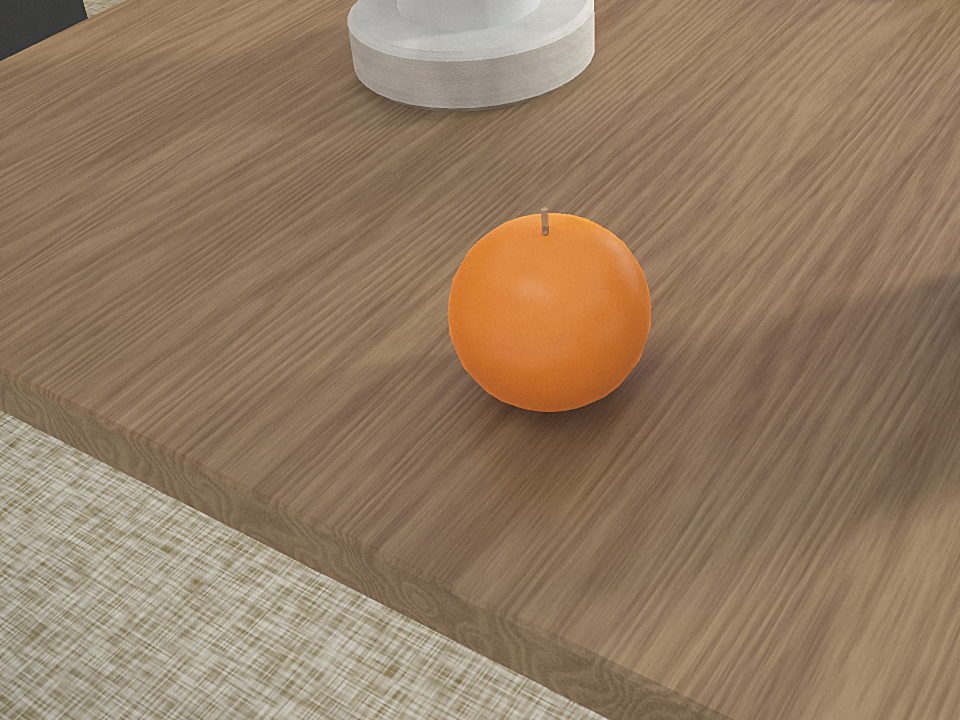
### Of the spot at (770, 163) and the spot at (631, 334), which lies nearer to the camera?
the spot at (631, 334)

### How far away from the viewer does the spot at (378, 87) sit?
approximately 64.8 centimetres

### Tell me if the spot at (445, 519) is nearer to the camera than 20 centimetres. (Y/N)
N

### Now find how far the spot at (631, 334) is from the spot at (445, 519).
approximately 9.1 centimetres

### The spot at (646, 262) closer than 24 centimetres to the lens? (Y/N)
N

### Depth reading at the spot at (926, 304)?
approximately 47.5 centimetres

